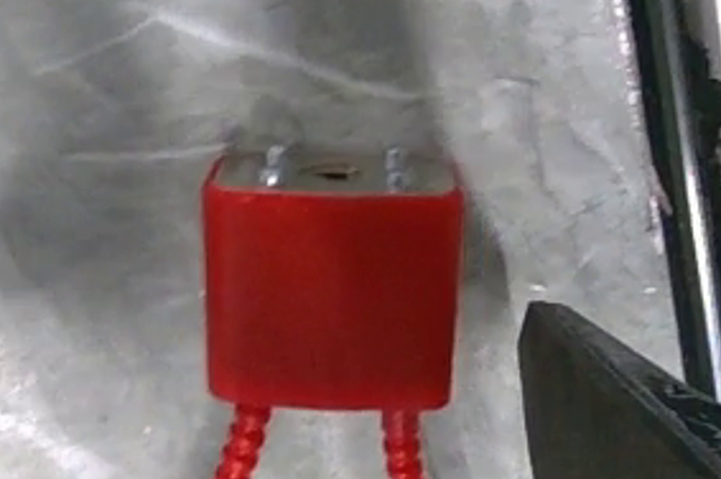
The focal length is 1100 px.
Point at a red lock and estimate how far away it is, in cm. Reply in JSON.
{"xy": [335, 225], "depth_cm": 13.7}
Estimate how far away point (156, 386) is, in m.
0.17
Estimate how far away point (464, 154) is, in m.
0.15
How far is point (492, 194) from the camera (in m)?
0.16
